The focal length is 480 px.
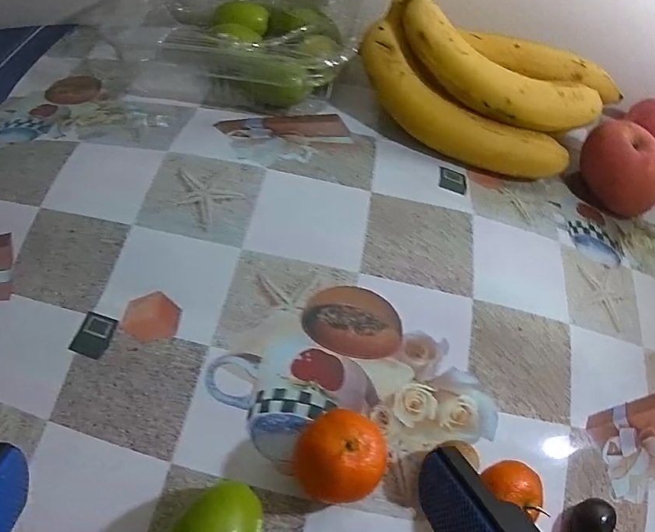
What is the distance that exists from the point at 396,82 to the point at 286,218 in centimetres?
13.0

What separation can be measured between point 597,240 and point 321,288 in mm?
211

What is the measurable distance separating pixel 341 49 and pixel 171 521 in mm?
304

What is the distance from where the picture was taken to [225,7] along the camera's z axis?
37.3 centimetres

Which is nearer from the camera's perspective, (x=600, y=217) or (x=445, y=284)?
(x=445, y=284)

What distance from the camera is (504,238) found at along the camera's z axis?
0.973 feet

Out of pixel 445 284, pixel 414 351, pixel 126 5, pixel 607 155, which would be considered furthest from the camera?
pixel 126 5

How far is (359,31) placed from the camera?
1.076 feet

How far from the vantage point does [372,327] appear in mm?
251

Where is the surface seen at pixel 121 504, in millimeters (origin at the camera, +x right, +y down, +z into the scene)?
(-89, 108, 183)

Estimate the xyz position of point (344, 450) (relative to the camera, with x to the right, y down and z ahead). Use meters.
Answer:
(0.009, 0.072, 0.181)

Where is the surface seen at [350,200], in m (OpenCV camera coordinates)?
(0.015, -0.041, 0.298)

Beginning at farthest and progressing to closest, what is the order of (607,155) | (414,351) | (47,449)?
(607,155) → (414,351) → (47,449)

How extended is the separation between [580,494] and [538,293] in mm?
120

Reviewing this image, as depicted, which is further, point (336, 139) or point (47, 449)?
point (336, 139)

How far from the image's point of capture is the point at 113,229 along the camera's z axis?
0.26m

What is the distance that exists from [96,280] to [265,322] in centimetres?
9.8

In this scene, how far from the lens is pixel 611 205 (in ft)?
1.07

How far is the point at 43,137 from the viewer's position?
303 millimetres

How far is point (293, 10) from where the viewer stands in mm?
371

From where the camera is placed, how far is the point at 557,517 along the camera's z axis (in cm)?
20.5

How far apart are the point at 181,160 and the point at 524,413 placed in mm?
257

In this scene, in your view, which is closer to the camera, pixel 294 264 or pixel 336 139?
pixel 294 264
